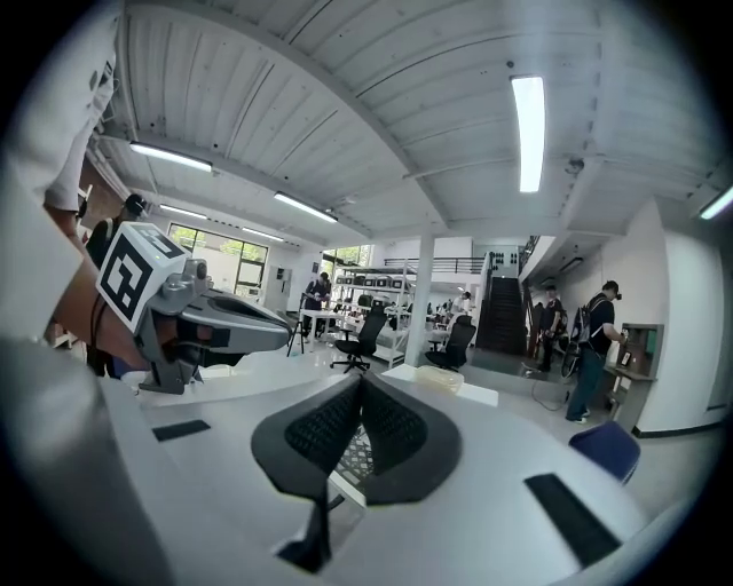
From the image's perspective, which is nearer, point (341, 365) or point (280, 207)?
point (341, 365)

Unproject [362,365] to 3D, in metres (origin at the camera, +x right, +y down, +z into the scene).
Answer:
(-0.096, 1.289, 2.782)

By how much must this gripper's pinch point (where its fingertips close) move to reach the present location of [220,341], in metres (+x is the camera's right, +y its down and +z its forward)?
(-0.115, -0.010, 0.007)

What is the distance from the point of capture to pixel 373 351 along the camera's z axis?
106.11 inches

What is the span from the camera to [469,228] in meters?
2.877

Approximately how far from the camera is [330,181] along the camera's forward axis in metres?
2.446

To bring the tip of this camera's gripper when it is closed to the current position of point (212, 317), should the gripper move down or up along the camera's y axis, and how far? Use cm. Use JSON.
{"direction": "up", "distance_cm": 3.0}

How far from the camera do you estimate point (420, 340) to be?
3.262 metres

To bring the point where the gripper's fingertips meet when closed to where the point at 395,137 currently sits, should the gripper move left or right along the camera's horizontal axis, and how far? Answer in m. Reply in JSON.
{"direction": "right", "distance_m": 0.303}

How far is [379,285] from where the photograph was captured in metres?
3.540

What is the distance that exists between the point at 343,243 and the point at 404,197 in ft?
8.774

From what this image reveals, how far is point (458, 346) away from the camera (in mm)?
2497

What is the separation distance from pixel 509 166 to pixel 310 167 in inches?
102.72

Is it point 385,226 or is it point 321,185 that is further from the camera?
point 385,226

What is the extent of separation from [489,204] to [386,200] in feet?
5.694

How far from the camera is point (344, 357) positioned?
330.2cm

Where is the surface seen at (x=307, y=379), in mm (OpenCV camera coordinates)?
(-882, 1304, 2263)

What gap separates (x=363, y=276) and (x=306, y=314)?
1.517 m

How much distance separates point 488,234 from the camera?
2.656m

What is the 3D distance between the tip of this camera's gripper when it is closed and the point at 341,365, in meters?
3.117

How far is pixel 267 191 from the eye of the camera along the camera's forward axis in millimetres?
2423

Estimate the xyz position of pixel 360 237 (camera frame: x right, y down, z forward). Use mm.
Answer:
(-221, -1468, 4664)

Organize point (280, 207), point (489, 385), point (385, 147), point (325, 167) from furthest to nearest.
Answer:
point (280, 207), point (489, 385), point (325, 167), point (385, 147)

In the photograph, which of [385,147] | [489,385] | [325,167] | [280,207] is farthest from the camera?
[280,207]

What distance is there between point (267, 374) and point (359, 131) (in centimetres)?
331.1

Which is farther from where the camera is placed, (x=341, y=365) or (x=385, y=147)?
(x=341, y=365)

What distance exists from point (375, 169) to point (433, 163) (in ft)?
2.580
